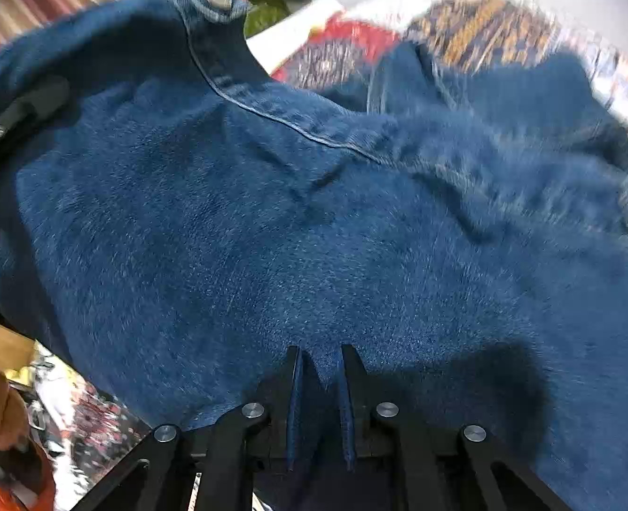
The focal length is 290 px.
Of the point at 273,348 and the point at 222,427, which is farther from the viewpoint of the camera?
the point at 273,348

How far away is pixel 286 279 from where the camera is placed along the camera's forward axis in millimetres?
126

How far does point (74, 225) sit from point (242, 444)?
0.407 feet

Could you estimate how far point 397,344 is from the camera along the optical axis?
113mm

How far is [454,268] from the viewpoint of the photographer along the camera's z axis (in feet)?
0.39

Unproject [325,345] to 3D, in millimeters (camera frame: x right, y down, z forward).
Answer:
(5, 37, 116)

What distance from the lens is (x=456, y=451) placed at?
5.6 cm

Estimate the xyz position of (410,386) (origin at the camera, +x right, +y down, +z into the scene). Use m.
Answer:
(0.039, 0.052, 0.104)

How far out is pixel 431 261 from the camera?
12.3 centimetres

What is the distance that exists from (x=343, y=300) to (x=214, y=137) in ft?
0.36

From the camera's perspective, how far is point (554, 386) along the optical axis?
82mm

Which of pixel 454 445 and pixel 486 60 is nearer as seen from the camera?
pixel 454 445

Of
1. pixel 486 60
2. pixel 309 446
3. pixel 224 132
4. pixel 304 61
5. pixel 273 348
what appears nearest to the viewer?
pixel 309 446

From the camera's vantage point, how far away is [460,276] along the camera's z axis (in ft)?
0.39

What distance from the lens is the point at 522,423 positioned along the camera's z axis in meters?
0.08

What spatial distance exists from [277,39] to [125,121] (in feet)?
2.22

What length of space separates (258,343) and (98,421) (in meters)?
0.30

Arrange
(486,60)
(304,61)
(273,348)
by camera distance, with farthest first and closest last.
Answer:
(304,61) > (486,60) > (273,348)

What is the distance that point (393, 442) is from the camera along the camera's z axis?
62mm

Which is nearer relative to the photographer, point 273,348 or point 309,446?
point 309,446

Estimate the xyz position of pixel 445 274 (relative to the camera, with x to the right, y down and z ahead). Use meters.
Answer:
(0.059, 0.008, 0.120)

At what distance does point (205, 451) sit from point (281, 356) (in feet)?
0.20
